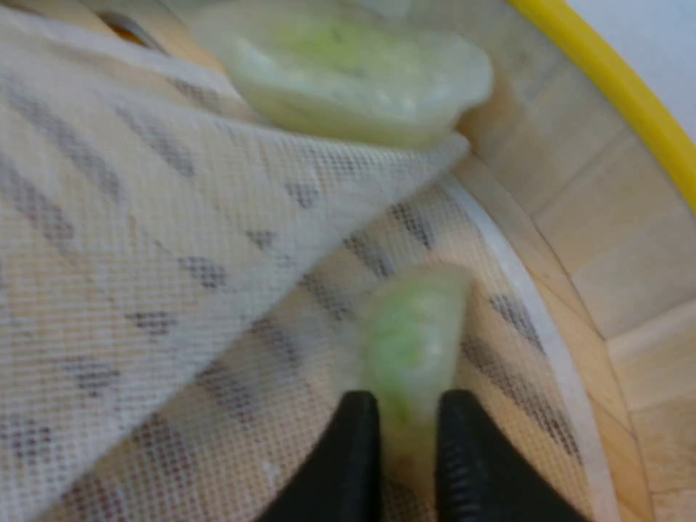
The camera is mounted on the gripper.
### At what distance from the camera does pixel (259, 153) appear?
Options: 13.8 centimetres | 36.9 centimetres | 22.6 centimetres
13.8 centimetres

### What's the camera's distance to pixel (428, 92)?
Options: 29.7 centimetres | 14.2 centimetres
14.2 centimetres

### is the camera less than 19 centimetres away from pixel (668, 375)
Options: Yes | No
Yes

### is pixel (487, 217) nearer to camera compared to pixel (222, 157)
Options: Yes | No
No

